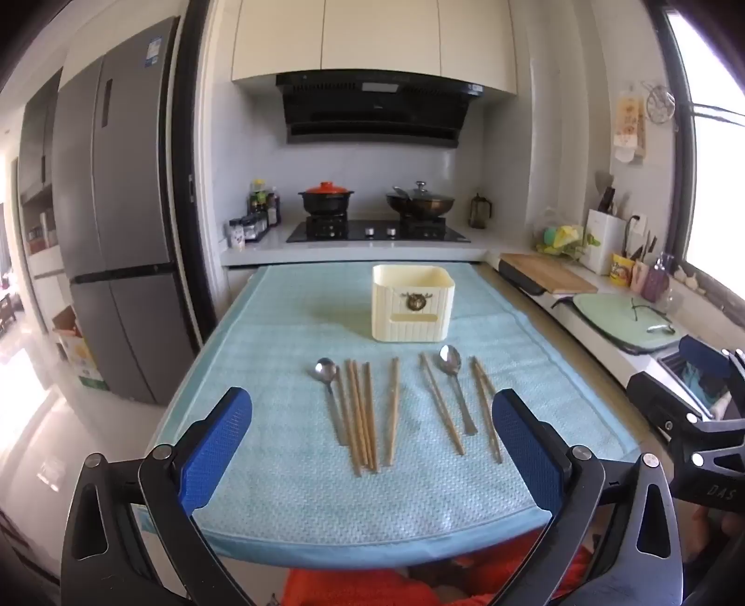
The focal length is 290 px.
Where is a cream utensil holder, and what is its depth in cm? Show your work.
Position in the image: (412, 297)
Opposite edges: (372, 303), (452, 304)
Apparent span = sqrt((452 - 372)^2 + (304 - 303)^2) = 80 px
Real span: about 15.7 cm
Distance from the camera = focal length * real span / apparent span = 290 * 15.7 / 80 = 56.9 cm
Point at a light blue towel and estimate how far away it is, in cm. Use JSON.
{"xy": [288, 501], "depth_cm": 27.5}
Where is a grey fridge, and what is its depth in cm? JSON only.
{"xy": [130, 320], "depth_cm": 97.2}
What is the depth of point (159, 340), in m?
1.026
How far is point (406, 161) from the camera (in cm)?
139.0
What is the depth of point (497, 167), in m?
1.243
